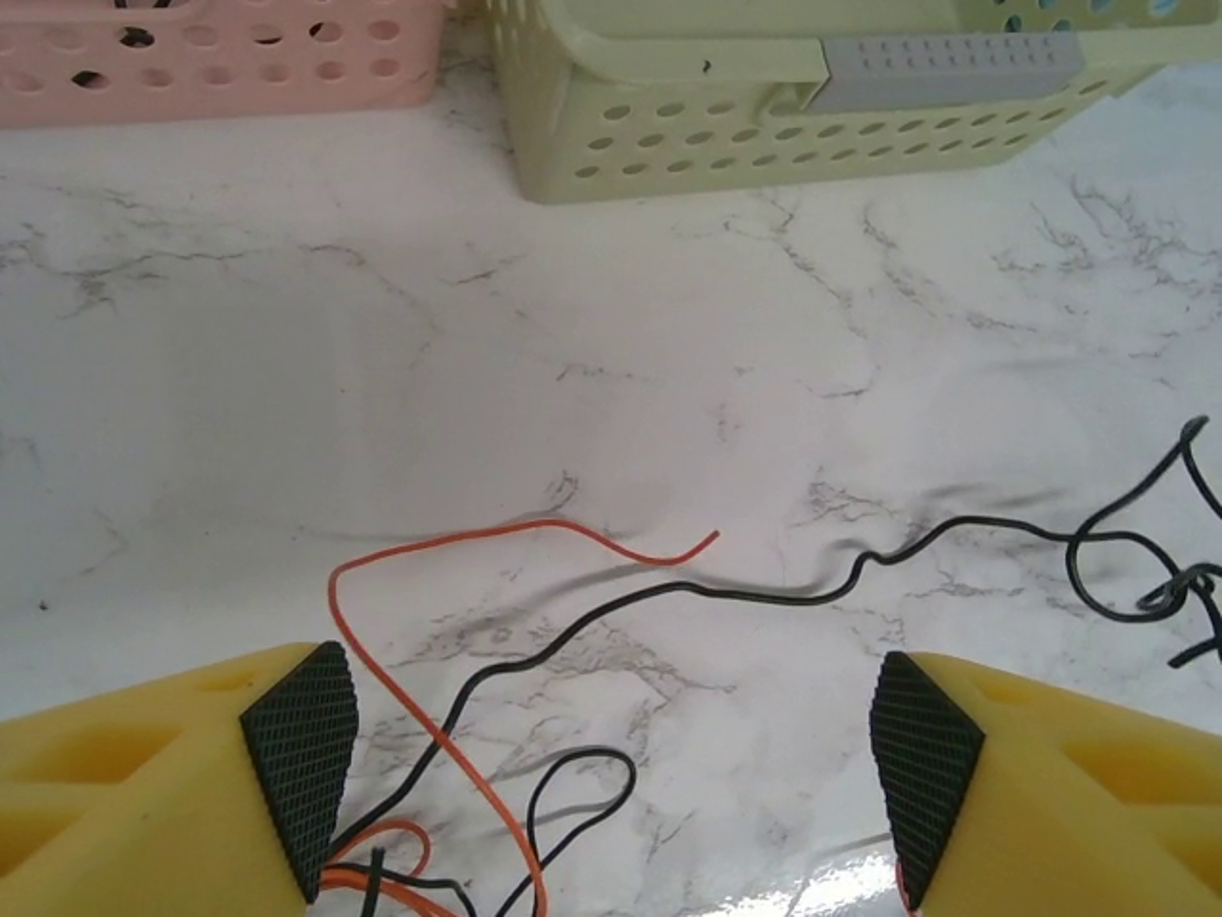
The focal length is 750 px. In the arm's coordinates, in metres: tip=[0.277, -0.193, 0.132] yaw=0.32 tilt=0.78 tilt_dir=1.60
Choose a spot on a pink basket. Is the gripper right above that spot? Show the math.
Pink basket: pixel (83, 62)
Spot straight below the gripper: (502, 656)
Offset right in the picture: about -0.113 m
Offset up in the picture: about 0.141 m
Picture right, in the arm's axes = (cos(yaw), sin(yaw)) = (cos(0.32), sin(0.32)) = (0.949, 0.315)
Picture up, in the arm's axes = (-sin(yaw), cos(yaw)) = (-0.315, 0.949)
Move = offset right * picture right + offset up * picture up = -0.113 * (0.949, 0.315) + 0.141 * (-0.315, 0.949) = (-0.152, 0.098) m
Goal = tip + move = (0.277, -0.193) + (-0.152, 0.098) = (0.125, -0.095) m
Length of the move = sqrt((-0.152)^2 + 0.098^2) = 0.181 m
Lined up (within 0.02 m)? 0.181 >= 0.02, so no
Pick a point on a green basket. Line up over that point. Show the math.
Green basket: pixel (707, 81)
Spot straight below the gripper: (502, 656)
Offset right in the picture: about 0.030 m
Offset up in the picture: about 0.125 m
Picture right, in the arm's axes = (cos(yaw), sin(yaw)) = (cos(0.32), sin(0.32)) = (0.949, 0.315)
Picture up, in the arm's axes = (-sin(yaw), cos(yaw)) = (-0.315, 0.949)
Move = offset right * picture right + offset up * picture up = 0.030 * (0.949, 0.315) + 0.125 * (-0.315, 0.949) = (-0.011, 0.128) m
Goal = tip + move = (0.277, -0.193) + (-0.011, 0.128) = (0.266, -0.065) m
Length of the move = sqrt((-0.011)^2 + 0.128^2) = 0.128 m
Lined up before the move (within 0.02 m)? 0.128 >= 0.02, so no
